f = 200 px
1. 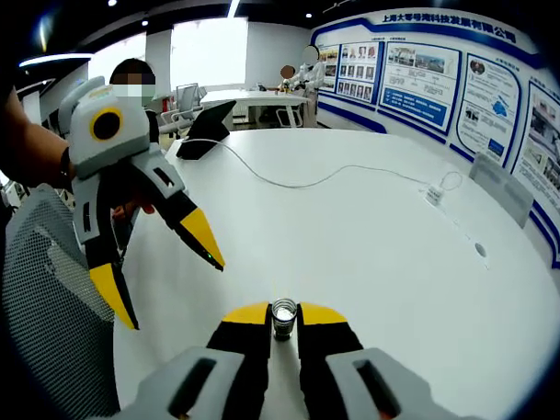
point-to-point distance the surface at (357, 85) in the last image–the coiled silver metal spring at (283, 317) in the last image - 351cm
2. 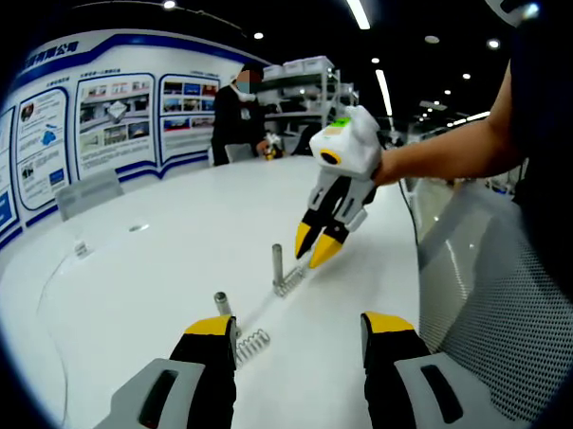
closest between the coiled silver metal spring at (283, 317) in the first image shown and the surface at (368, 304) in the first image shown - the coiled silver metal spring at (283, 317) in the first image shown
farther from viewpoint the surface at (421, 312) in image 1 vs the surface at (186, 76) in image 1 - the surface at (186, 76) in image 1
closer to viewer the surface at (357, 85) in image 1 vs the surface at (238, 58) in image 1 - the surface at (357, 85) in image 1
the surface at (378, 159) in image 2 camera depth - 23cm
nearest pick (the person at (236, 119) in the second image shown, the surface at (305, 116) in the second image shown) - the person at (236, 119) in the second image shown
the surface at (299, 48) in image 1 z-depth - 332cm
